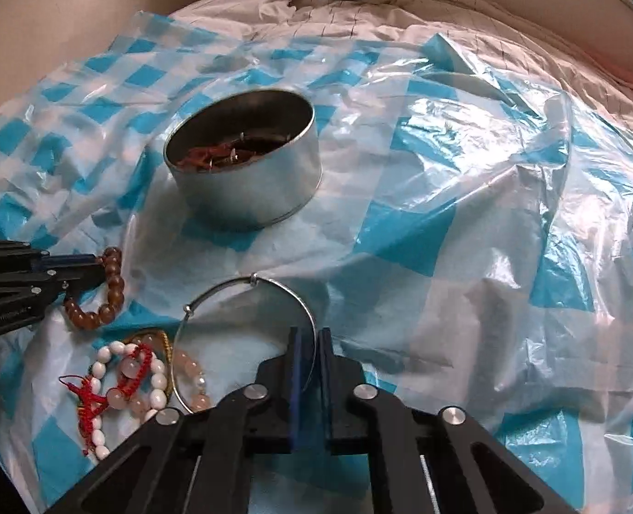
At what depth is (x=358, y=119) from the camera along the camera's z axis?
221 millimetres

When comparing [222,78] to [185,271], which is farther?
[222,78]

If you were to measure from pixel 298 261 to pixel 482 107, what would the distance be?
25.8cm

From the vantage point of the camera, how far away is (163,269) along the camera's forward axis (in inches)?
6.14

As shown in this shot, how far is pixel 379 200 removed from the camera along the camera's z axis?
6.50 inches

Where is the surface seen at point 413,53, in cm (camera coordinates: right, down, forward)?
(14.8, -30.9, 33.0)

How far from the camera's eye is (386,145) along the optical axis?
7.70 inches

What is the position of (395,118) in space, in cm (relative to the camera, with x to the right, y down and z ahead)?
(6.9, -12.0, 21.8)

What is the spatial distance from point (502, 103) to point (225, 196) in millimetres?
317

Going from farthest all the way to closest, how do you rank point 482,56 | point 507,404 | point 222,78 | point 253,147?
point 482,56
point 222,78
point 253,147
point 507,404

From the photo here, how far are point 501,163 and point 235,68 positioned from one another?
0.386 meters

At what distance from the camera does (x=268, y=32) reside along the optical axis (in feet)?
1.494

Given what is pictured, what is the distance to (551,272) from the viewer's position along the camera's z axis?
115 mm

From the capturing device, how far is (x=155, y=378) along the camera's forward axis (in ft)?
0.343

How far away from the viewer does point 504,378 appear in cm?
9.6

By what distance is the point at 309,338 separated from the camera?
116 millimetres

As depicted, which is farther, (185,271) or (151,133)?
(151,133)

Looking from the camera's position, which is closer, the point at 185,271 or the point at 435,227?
the point at 435,227

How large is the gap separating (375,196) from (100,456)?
0.211 metres

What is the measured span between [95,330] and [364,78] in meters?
0.356

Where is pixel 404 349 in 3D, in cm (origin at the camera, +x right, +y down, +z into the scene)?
(3.8, 3.9, 11.3)

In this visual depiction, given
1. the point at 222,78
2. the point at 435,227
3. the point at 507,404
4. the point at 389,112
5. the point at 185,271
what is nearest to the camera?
the point at 507,404

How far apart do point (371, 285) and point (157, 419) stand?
0.099 m
